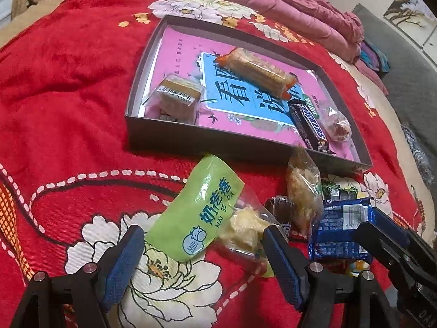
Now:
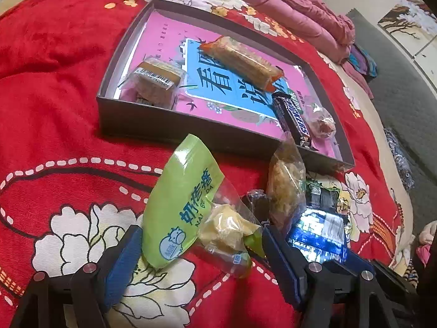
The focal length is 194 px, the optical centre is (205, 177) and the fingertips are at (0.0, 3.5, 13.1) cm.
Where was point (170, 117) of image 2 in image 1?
[194, 131]
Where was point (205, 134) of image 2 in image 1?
[227, 146]
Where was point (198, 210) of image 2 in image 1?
[218, 213]
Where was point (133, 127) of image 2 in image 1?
[160, 141]
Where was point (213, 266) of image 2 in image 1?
[239, 267]
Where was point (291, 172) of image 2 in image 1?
[306, 177]
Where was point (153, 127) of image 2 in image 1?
[179, 141]
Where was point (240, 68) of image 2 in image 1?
[256, 78]
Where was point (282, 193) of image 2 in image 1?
[301, 198]
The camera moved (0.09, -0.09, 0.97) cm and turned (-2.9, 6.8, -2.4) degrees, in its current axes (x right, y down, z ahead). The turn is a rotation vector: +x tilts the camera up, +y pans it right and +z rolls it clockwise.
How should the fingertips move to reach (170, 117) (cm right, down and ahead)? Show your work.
Same point in image 1: (194, 131)
Lens distortion: small
With the camera's turn undone = (194, 131) rotated by (2.9, -6.8, 2.4) degrees = (173, 119)
Disparity in x = 173 - 170 = 3 px, too small to triangulate
Estimated depth ~ 11.7 cm
Right of the camera ~ -2.2 cm
Down from the camera ~ -3.8 cm
Offset = (right, down, depth) - fingertips = (-2.2, -3.8, 11.7) - (0.0, 3.5, 13.1) = (-2.2, -7.3, -1.4) cm
If I closed now, would that point be between the fingertips? no
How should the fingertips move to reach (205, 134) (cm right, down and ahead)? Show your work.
Same point in image 1: (227, 146)
Lens distortion: small
With the camera's turn undone = (227, 146) rotated by (2.9, -6.8, 2.4) degrees = (205, 137)
Disparity in y = 137 - 134 = 3 px, too small to triangulate
Estimated depth ~ 13.6 cm
Right of the camera = (x - centre x) * depth / focal length = (205 - 205) * 13.6 / 194 = 0.0 cm
Down from the camera = (y - centre y) * depth / focal length = (134 - 177) * 13.6 / 194 = -3.0 cm
Offset = (right, down, depth) - fingertips = (0.0, -3.0, 13.6) - (0.0, 3.5, 13.1) = (0.0, -6.5, 0.5) cm
If I closed now, would that point be between the fingertips? no
